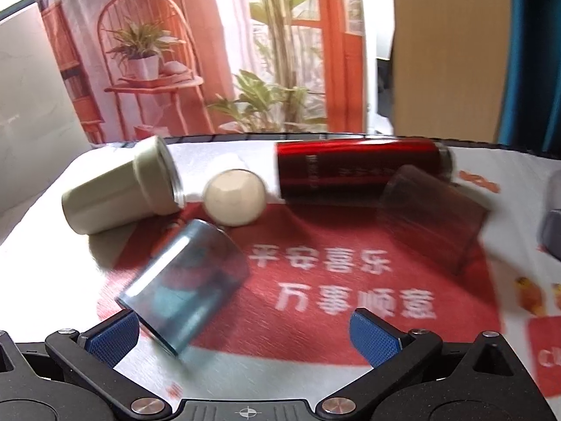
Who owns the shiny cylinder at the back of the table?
I can't tell who owns it from the photo.
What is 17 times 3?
51
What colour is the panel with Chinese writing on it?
Red
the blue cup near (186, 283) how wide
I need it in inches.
2.4
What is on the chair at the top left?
A potted plant
